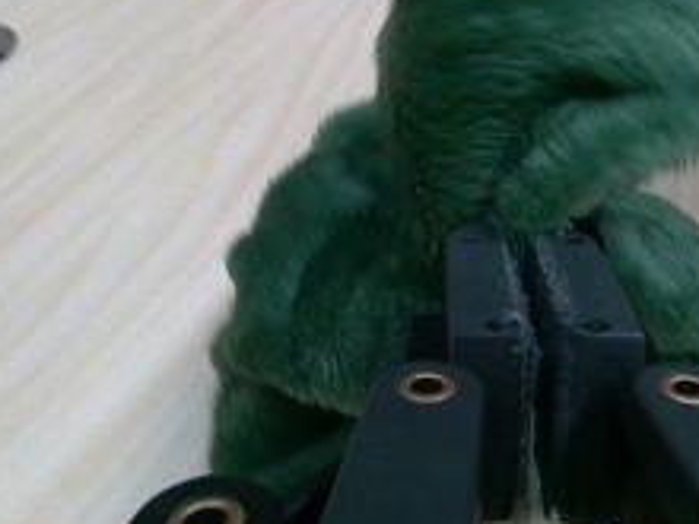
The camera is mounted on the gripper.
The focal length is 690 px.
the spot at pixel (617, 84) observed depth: 0.099 meters
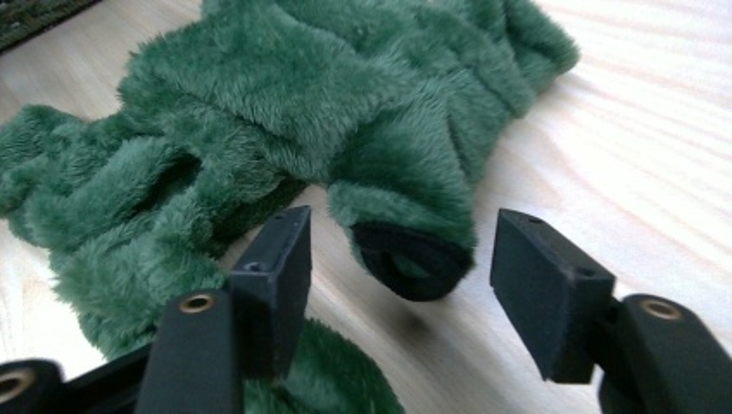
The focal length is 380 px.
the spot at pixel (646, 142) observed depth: 0.148 meters
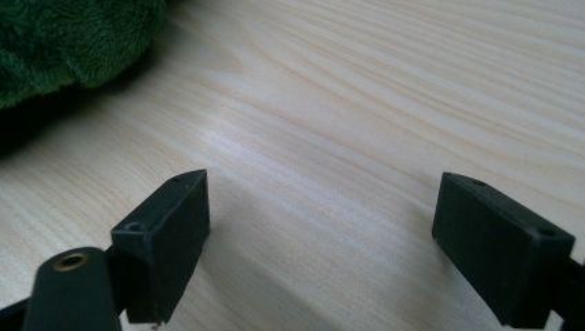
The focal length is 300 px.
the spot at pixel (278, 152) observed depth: 0.119 meters
